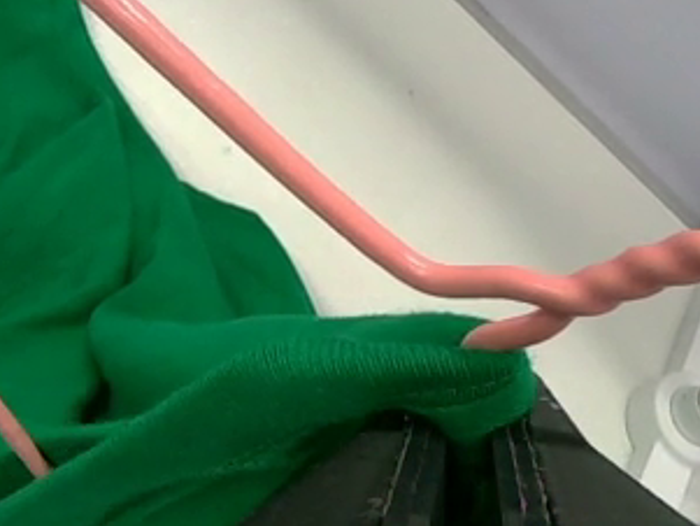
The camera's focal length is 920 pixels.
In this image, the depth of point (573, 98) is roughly 63 cm.
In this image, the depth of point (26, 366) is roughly 37 cm.
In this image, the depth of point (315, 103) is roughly 53 cm.
